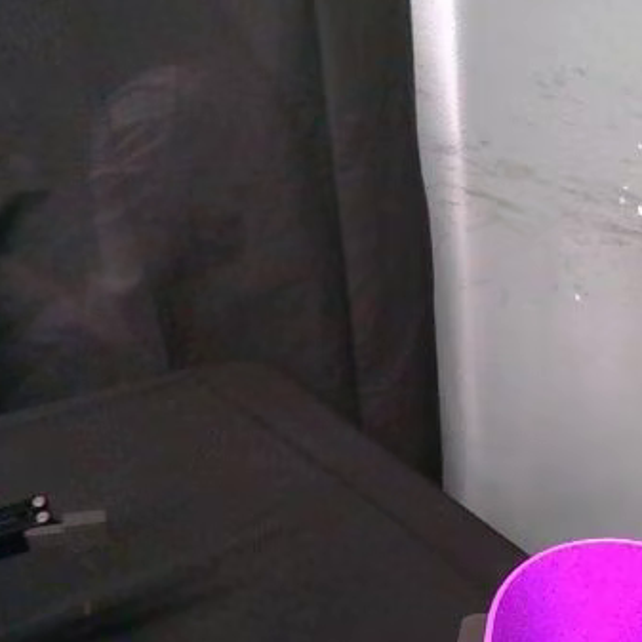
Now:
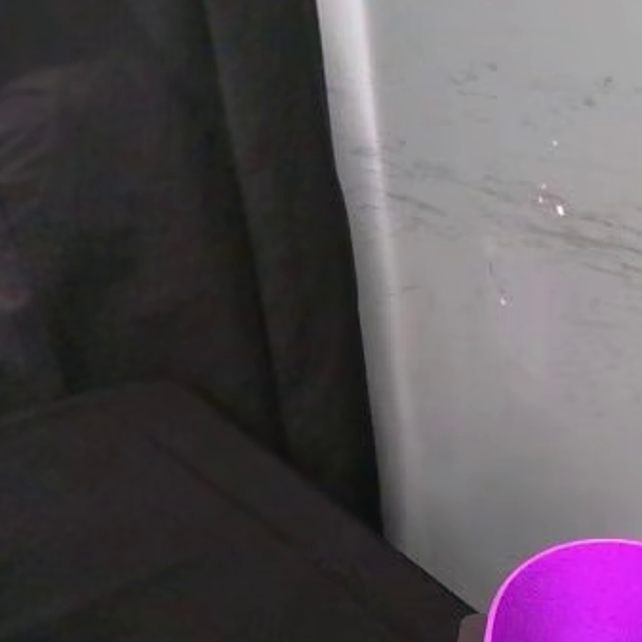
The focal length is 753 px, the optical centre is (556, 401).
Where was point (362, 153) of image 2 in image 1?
[443, 151]
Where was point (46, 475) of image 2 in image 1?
[158, 443]
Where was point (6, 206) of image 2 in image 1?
[126, 193]
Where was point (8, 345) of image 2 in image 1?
[120, 323]
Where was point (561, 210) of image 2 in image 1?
[641, 210]
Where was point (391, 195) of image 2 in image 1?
[470, 192]
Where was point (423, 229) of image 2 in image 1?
[500, 225]
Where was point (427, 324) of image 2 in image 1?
[499, 316]
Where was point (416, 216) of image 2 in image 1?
[493, 212]
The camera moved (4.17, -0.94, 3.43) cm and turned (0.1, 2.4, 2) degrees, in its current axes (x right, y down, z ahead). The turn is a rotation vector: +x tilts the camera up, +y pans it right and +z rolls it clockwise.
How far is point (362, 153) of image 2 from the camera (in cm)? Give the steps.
Same point in image 1: (443, 151)
Lens distortion: small
Corrected for the turn = (443, 151) rotated by (-0.1, -2.4, -2) degrees = (402, 155)
Disparity in x = 402 − 362 = 40 px
Pixels from centre = 402 − 556 = -154 px
Depth = (focal length × move right − pixels from centre × move ahead) / disparity = (753 × 4.17 − (-154) × 3.43) / 40 = (3140.01 − (-528.22)) / 40 = 3668.23 / 40 = 91.7 cm
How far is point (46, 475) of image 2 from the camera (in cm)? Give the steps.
Same point in image 1: (158, 443)
Lens distortion: too large to triangulate
Estimated depth ≈ 61.9 cm
